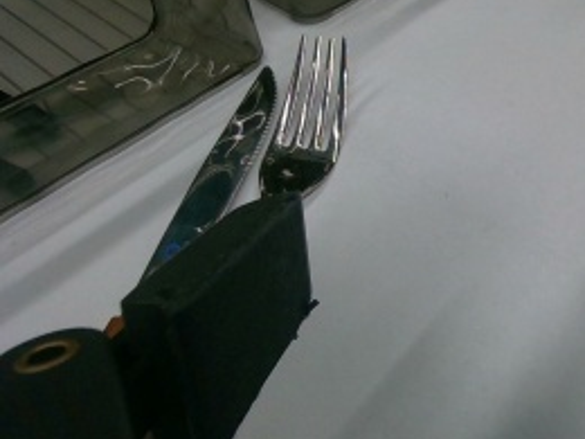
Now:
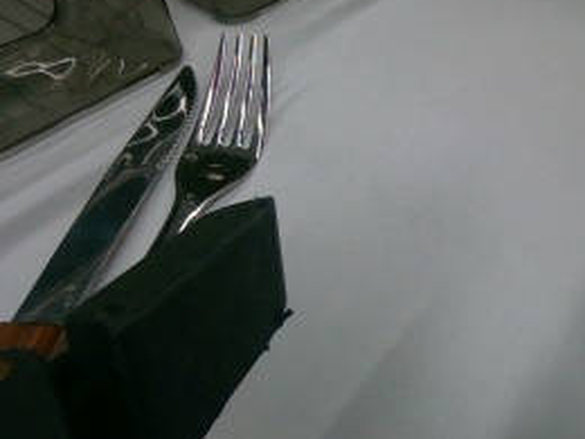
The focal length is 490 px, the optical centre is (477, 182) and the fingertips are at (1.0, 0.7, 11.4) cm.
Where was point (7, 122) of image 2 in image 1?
[110, 123]
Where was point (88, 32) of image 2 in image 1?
[182, 35]
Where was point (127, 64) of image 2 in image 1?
[215, 65]
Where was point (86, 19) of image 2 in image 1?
[180, 23]
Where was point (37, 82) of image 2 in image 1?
[136, 86]
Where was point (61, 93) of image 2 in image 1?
[157, 94]
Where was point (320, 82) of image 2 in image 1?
[393, 83]
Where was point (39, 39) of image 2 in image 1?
[141, 45]
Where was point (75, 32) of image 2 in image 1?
[170, 36]
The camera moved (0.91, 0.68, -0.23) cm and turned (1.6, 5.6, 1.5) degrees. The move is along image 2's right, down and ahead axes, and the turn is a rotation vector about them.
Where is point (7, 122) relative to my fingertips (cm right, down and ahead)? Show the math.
Match in image 1: (110, 123)
Lens distortion: small
Corrected for the turn = (110, 123) rotated by (-1.6, -5.6, -1.5) degrees = (29, 144)
Shift in x = 29 − 7 = 22 px
Pixels from centre = 29 − 477 = -448 px
Depth = (focal length × move right − pixels from centre × move ahead) / shift = (490 × 0.91 − (-448) × (-0.23)) / 22 = (445.9 − 103.04) / 22 = 342.86 / 22 = 15.6 cm
Right of the camera = (x − centre x) × depth / focal length = (7 − 477) × 15.6 / 490 = -15.0 cm
Down from the camera = (y − centre y) × depth / focal length = (122 − 182) × 15.6 / 490 = -1.9 cm
From the fingertips = (right, down, depth) − fingertips = (-15.0, -1.9, 15.6) − (1.0, 0.7, 11.4) = (-16.0, -2.6, 4.2) cm
Would the fingertips close on that exact spot? no
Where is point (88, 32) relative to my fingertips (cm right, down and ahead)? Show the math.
Match in image 1: (182, 35)
Lens distortion: small
Corrected for the turn = (182, 35) rotated by (-1.6, -5.6, -1.5) degrees = (111, 49)
Shift in x = 111 − 88 = 23 px
Pixels from centre = 111 − 477 = -366 px
Depth = (focal length × move right − pixels from centre × move ahead) / shift = (490 × 0.91 − (-366) × (-0.23)) / 23 = (445.9 − 84.18) / 23 = 361.72 / 23 = 15.7 cm
Right of the camera ≈ -12.6 cm
Down from the camera ≈ -4.9 cm
From the fingertips = (right, down, depth) − fingertips = (-12.6, -4.9, 15.7) − (1.0, 0.7, 11.4) = (-13.6, -5.6, 4.3) cm
Would the fingertips close on that exact spot? no
